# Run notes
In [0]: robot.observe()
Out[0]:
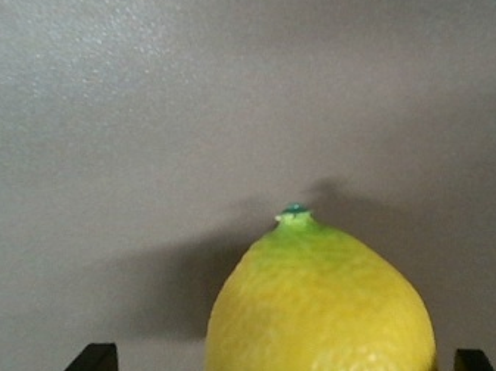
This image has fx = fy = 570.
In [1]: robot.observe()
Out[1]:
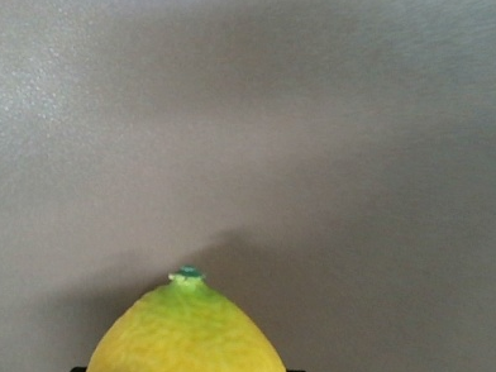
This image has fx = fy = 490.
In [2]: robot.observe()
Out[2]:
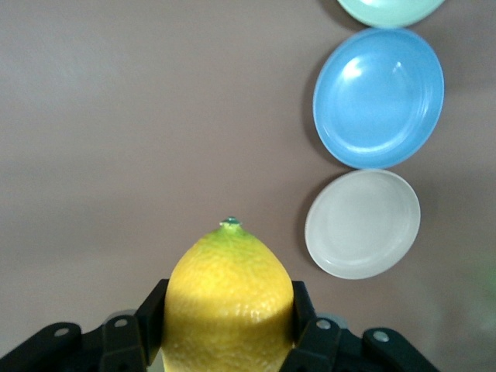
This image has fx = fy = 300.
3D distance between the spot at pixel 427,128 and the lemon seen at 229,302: 45.9 cm
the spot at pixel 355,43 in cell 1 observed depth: 15.7 cm
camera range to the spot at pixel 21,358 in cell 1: 16.6 cm
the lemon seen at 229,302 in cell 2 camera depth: 10.8 cm
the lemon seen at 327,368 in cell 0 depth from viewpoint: 12.1 cm
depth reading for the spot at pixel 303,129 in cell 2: 45.3 cm
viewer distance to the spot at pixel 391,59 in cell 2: 42.6 cm
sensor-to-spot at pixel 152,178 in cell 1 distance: 15.8 cm
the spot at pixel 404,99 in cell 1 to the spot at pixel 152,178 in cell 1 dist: 8.5 cm
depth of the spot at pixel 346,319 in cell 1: 17.6 cm
